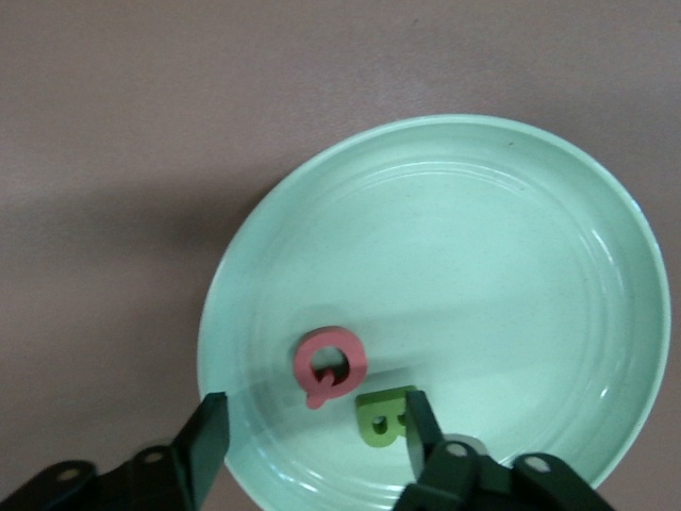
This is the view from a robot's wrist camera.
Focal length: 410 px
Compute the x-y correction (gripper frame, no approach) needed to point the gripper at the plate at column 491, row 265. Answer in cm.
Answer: Right 7.7cm, up 5.3cm.
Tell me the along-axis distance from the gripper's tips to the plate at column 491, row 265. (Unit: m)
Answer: 0.026m.
